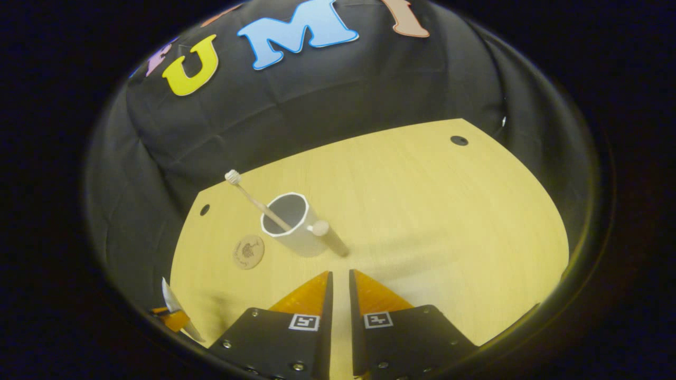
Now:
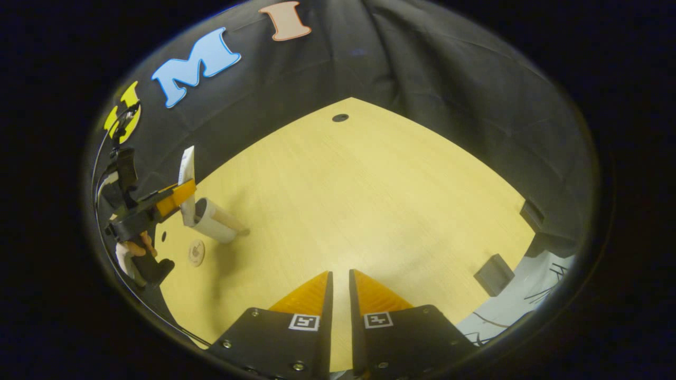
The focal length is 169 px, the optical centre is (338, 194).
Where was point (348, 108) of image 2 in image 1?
[466, 132]
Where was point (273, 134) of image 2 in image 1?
[379, 134]
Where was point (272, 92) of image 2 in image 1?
[385, 86]
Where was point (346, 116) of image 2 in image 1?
[465, 140]
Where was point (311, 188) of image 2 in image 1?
[440, 218]
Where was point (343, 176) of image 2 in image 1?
[474, 213]
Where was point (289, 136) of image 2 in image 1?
[402, 143]
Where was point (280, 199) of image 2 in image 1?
[398, 221]
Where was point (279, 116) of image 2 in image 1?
[385, 115]
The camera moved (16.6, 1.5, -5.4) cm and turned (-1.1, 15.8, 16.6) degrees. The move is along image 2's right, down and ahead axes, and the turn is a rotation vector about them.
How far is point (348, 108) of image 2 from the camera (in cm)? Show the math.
Same point in image 1: (466, 132)
Lens distortion: too large to triangulate
Depth ≈ 54.2 cm
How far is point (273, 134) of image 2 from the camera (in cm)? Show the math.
Same point in image 1: (379, 134)
Lens distortion: too large to triangulate
Depth ≈ 56.8 cm
